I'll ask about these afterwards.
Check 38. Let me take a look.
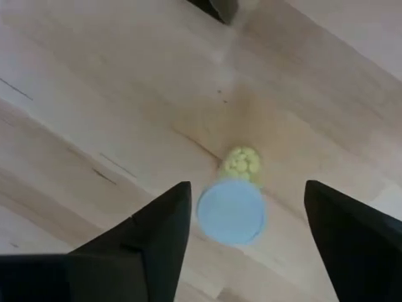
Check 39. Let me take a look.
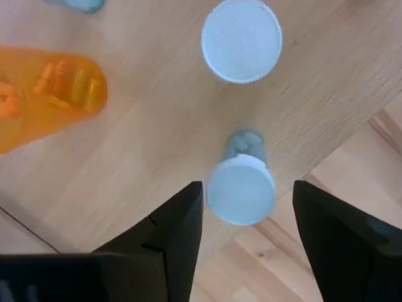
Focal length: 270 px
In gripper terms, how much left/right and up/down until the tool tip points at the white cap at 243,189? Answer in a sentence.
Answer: Getting the TCP in line with the white cap at 243,189 takes 0.5 centimetres to the left and 0.4 centimetres up.
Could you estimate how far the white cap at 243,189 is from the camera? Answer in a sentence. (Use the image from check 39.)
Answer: In camera coordinates, the white cap at 243,189 has a depth of 10.6 centimetres.
